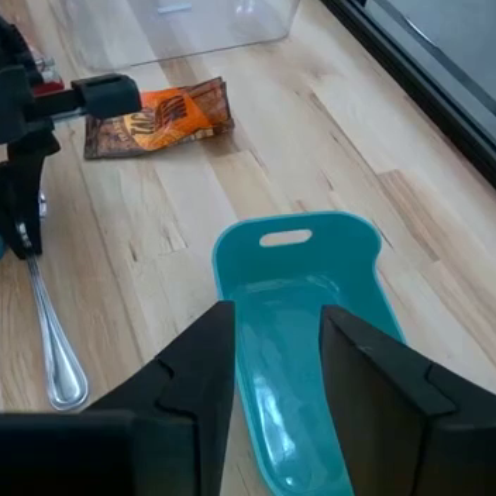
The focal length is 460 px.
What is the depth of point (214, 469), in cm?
7.6
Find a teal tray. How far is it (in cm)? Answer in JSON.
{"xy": [282, 279], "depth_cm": 31.2}
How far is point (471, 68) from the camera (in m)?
2.236
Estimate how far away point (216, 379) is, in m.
0.073
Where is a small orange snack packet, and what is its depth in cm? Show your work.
Location: (185, 114)
Edge pixels: (86, 138), (228, 101)
Apparent size = √((228 - 86)² + (138 - 101)²) = 147 px
Physical size ≈ 12.0 cm
Depth = focal length × physical size / apparent size = 460 × 12.0 / 147 = 37.6 cm
